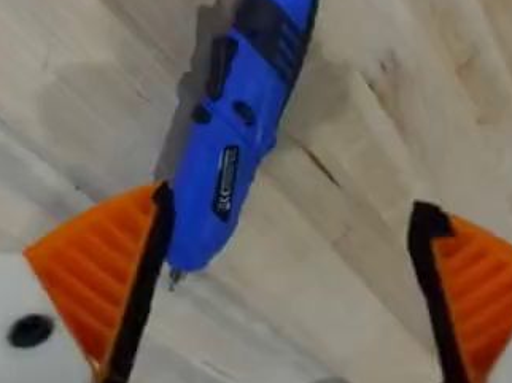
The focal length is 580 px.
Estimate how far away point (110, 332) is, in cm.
15.7
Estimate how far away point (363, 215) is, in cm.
44.7
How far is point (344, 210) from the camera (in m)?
0.44
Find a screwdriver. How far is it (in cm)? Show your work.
Position in the image: (242, 126)
Edge pixels: (200, 99), (277, 125)
Span in pixels = √((277 − 200)² + (125 − 99)²) = 81 px
Real span ≈ 4.6 cm
Depth = focal length × real span ÷ span in pixels = 580 × 4.6 ÷ 81 = 32.9 cm
